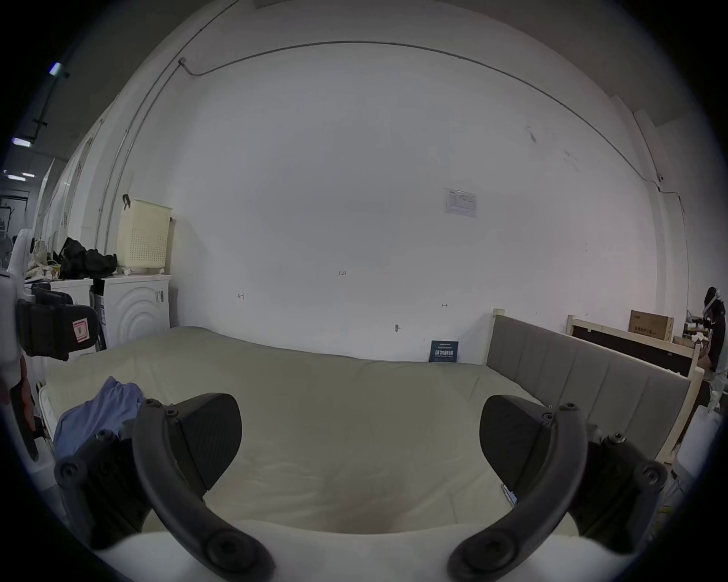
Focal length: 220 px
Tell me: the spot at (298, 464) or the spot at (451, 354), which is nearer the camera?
the spot at (298, 464)
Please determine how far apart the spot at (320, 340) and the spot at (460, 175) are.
135.6 centimeters
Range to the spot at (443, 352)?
122.3 centimeters
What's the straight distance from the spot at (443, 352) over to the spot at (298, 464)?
105.6 centimeters
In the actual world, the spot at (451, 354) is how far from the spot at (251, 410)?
111.6 centimeters
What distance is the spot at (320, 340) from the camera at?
122.6 centimeters
